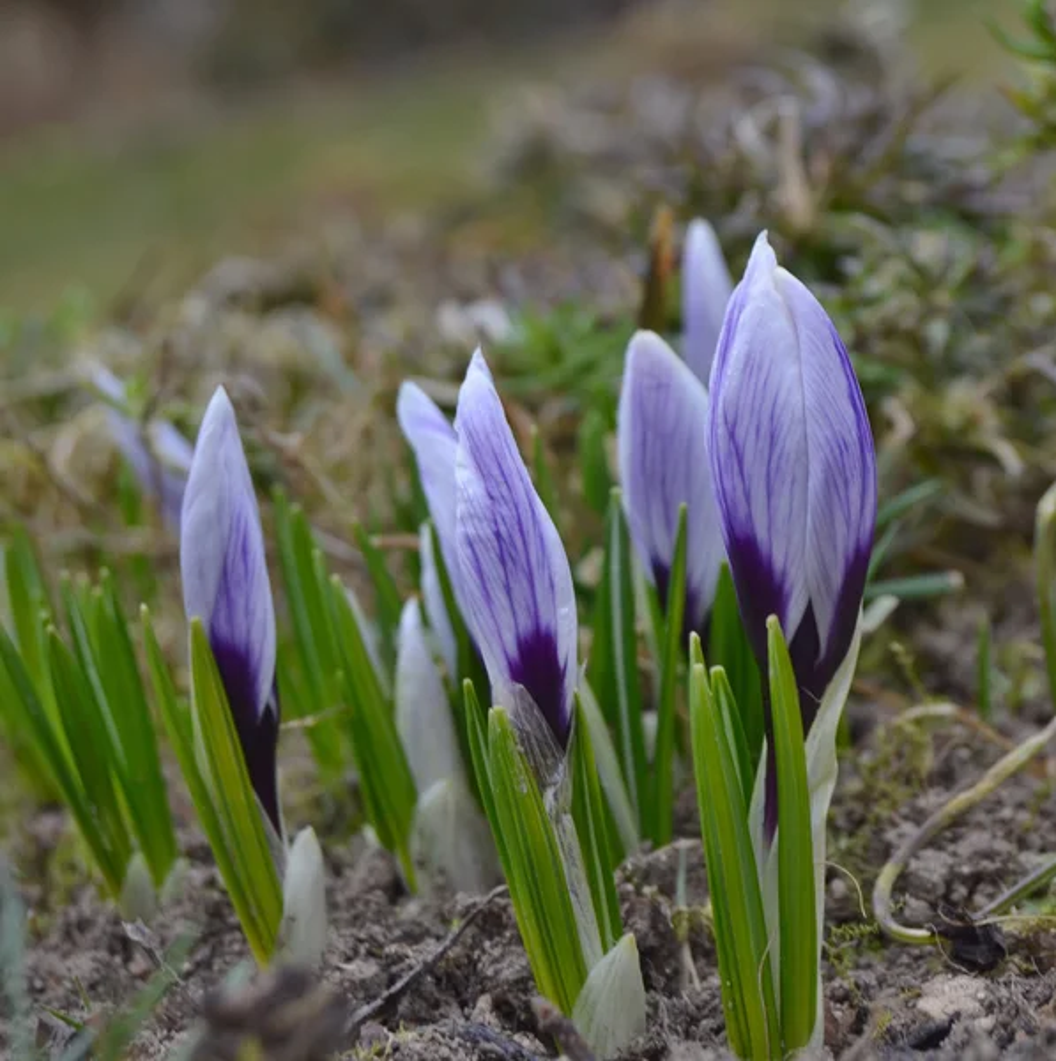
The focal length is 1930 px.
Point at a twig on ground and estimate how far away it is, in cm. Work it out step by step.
Position in the image: (418, 969)
Edge pixels: (345, 1035), (506, 888)
Size in pixels = √((506 - 345)² + (1035 - 888)²) = 218 px
Physical size ≈ 2.1 cm
Distance = focal length · physical size / size in pixels = 1930 · 2.1 / 218 = 18.6 cm
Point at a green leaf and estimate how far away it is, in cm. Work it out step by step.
Position in the image: (795, 849)
Edge pixels: (773, 616), (802, 1047)
Size in pixels = √((802 - 773)² + (1047 - 616)²) = 432 px
Physical size ≈ 3.8 cm
Distance = focal length · physical size / size in pixels = 1930 · 3.8 / 432 = 17.0 cm
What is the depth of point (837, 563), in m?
0.172
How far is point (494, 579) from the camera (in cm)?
17.3
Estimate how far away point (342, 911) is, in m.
0.216
